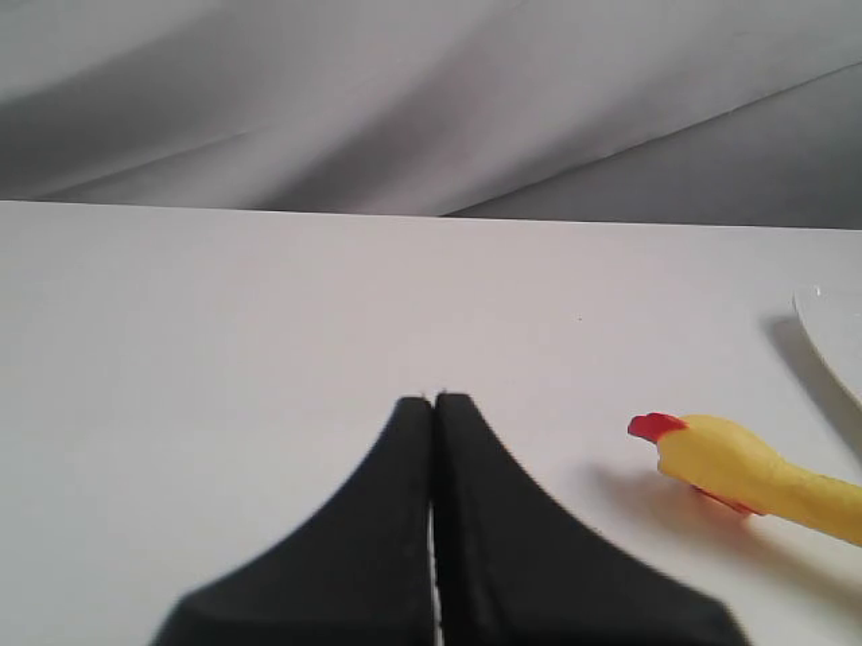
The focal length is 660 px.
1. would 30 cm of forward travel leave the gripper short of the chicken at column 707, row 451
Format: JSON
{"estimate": false}
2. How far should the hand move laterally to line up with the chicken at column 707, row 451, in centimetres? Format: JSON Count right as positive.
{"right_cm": 12.9}
